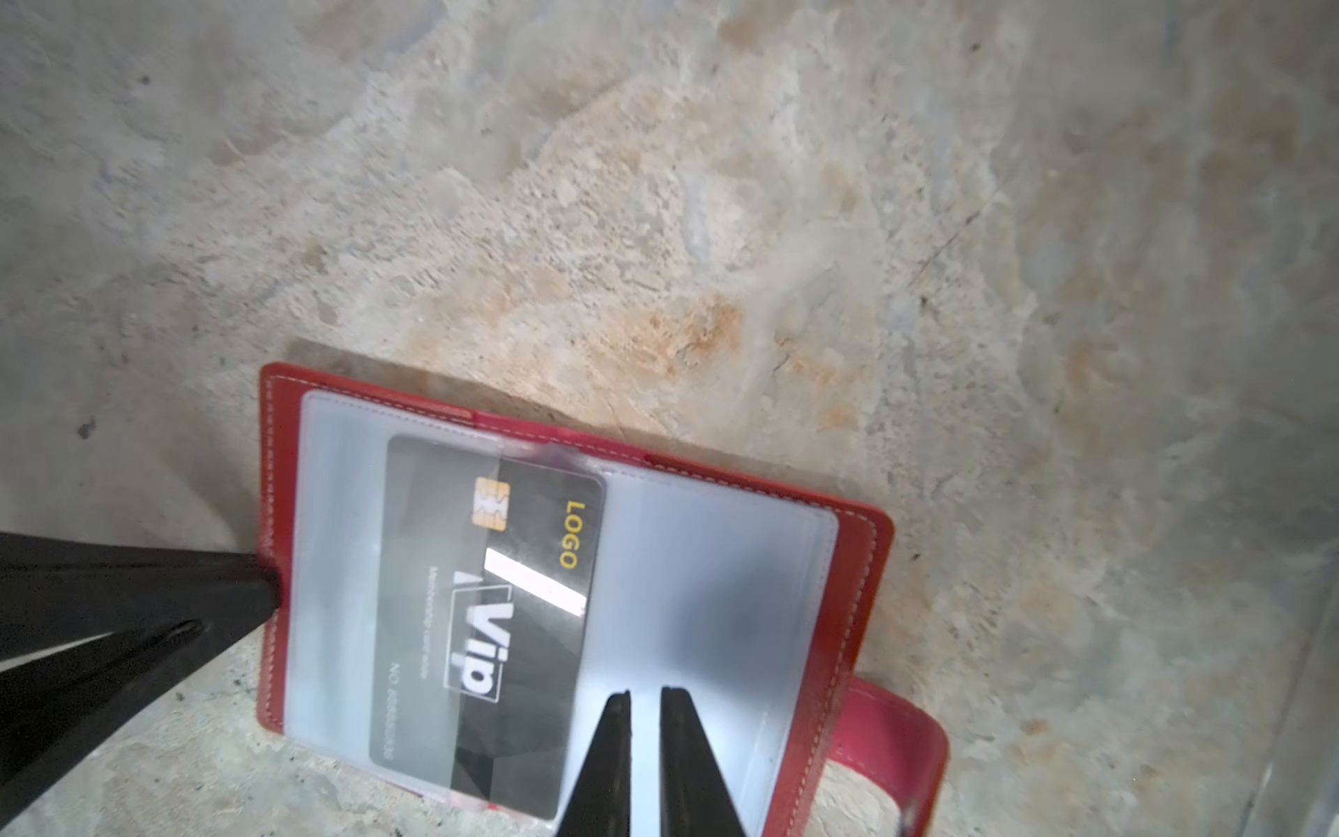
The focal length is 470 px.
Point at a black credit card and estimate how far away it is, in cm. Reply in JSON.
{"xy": [490, 527], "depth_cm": 11.6}
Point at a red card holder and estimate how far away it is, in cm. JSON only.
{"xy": [858, 725], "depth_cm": 11.7}
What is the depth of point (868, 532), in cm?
10.9
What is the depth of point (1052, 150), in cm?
9.6
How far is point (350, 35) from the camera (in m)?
0.113
